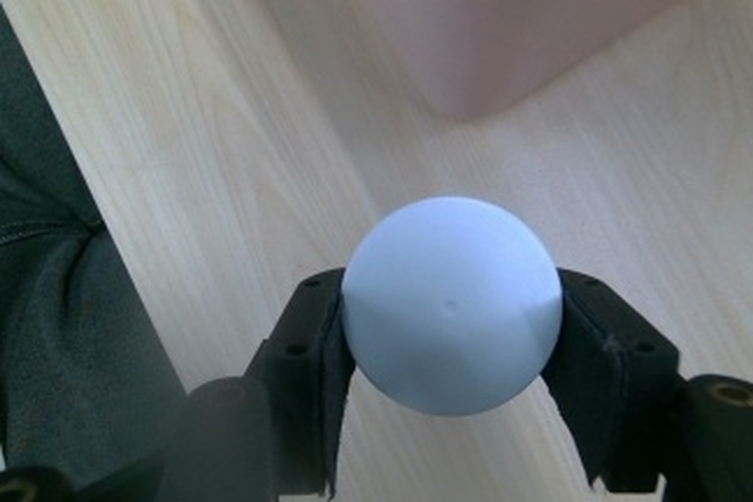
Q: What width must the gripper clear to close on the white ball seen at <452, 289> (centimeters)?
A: 3.9 centimeters
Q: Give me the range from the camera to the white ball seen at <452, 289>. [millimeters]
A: 88 millimeters
